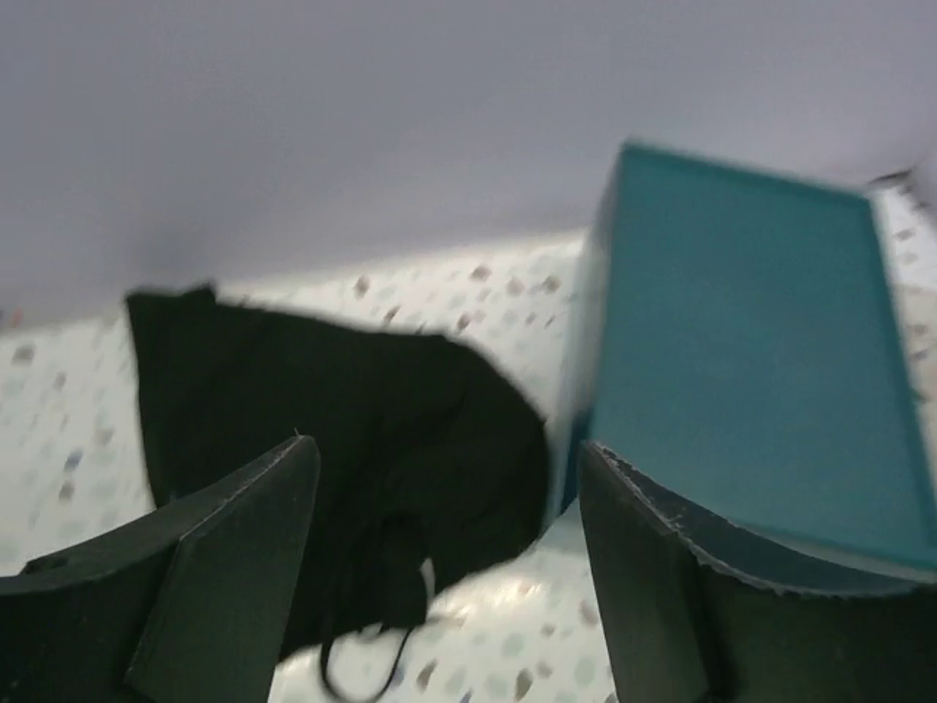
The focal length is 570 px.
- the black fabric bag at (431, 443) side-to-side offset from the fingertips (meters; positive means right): -0.03
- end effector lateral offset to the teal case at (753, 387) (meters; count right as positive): +0.20
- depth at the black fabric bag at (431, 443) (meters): 0.47
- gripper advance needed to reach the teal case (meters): 0.16
